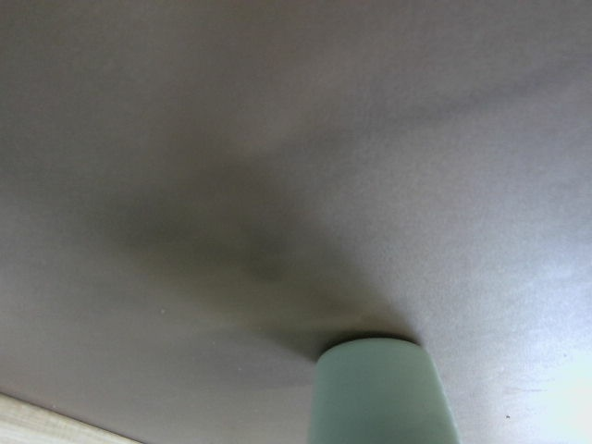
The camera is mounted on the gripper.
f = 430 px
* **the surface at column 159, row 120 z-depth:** 106 millimeters
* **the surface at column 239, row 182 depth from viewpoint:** 122 millimeters
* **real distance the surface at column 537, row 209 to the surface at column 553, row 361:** 124 millimeters
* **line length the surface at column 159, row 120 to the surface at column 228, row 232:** 45 millimeters
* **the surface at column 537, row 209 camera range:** 128 millimeters
